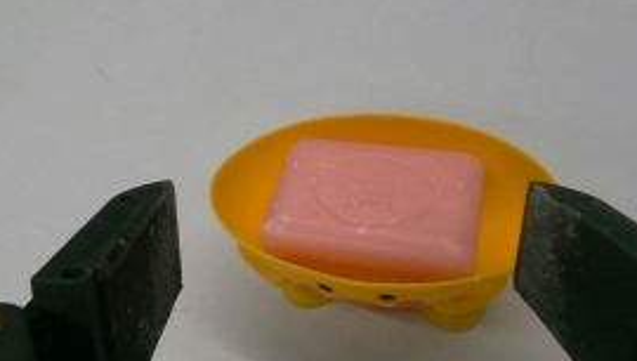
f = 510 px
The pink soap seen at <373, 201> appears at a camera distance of 18.4 centimeters.
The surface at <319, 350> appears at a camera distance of 21.1 centimeters.
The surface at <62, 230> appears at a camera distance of 27.7 centimeters.
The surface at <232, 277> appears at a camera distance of 24.0 centimeters.
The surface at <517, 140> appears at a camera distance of 26.1 centimeters.
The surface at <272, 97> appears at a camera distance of 31.2 centimeters.
